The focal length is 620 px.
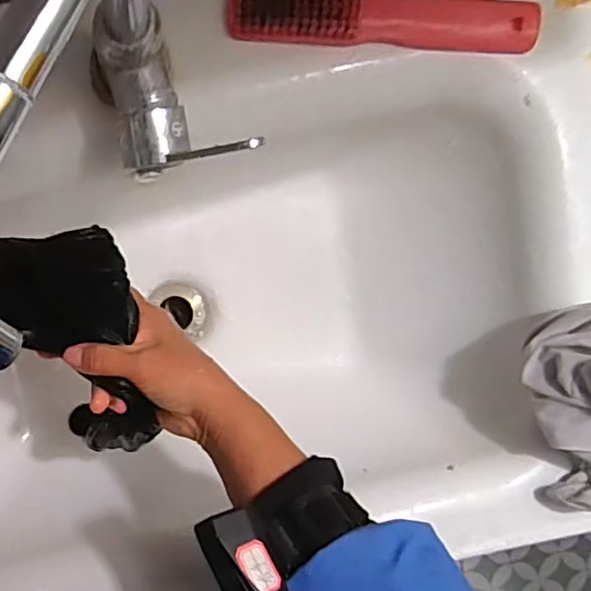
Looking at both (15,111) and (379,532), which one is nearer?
(15,111)

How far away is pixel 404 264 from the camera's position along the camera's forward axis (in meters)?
0.593

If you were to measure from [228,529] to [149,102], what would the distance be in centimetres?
26.3

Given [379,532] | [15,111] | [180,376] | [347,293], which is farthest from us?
[347,293]

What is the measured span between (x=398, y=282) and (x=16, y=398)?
0.358 m

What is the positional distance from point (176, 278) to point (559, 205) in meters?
0.310

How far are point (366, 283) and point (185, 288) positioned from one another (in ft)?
0.548

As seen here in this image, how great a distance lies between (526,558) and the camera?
1.342 metres

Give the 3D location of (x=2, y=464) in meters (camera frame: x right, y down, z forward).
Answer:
(-0.268, 0.154, 0.518)

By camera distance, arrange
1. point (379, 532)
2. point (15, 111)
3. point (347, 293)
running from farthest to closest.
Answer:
1. point (347, 293)
2. point (379, 532)
3. point (15, 111)

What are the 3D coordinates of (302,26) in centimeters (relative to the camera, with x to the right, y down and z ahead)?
(-0.2, -17.6, 46.7)

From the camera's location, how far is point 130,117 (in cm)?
40.1

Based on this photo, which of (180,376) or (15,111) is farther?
(180,376)

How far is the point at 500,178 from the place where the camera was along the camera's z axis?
0.541 m

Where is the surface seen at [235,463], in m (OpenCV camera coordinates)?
(-0.037, 0.104, 0.374)

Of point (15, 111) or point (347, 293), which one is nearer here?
point (15, 111)

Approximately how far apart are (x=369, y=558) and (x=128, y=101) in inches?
12.05

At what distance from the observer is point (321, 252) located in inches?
24.42

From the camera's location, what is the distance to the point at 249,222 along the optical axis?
24.11 inches

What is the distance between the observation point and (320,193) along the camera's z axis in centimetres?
60.4

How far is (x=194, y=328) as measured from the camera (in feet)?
1.978

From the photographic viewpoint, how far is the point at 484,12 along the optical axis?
1.638 feet

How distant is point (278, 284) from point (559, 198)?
0.236m
